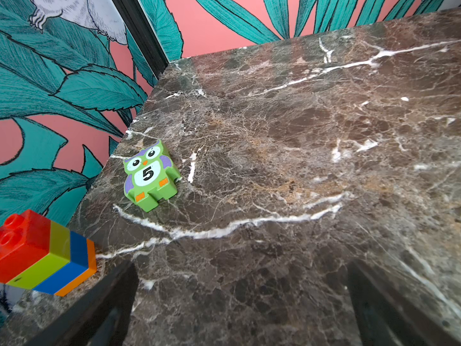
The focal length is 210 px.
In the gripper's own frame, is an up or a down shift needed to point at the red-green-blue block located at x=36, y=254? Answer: down
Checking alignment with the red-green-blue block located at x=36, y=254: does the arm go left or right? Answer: left
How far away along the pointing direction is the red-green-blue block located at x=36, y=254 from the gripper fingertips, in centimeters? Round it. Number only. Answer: 5
